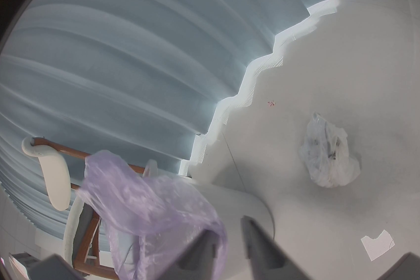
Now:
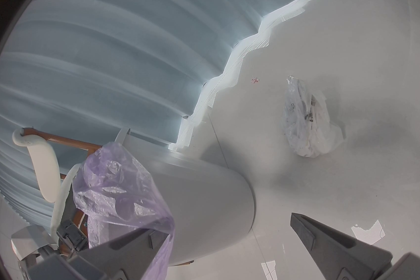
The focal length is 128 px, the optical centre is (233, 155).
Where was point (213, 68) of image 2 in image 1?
[228, 89]
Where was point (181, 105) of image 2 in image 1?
[195, 124]
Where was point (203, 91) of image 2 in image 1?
[217, 110]
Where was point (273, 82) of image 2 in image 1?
[291, 107]
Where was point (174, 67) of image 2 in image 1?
[189, 86]
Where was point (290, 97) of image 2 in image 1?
[314, 133]
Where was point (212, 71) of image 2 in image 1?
[227, 92]
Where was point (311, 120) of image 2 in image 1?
[334, 158]
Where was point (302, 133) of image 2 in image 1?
[324, 168]
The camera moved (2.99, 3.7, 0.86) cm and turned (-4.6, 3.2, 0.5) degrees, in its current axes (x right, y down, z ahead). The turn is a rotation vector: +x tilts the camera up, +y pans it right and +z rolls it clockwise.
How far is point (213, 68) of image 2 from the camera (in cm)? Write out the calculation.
Match in image 1: (228, 89)
Lens distortion: too large to triangulate
Depth by eye ≈ 42.2 cm
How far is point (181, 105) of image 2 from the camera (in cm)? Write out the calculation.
Match in image 1: (195, 124)
Lens distortion: too large to triangulate
Depth by eye ≈ 49.4 cm
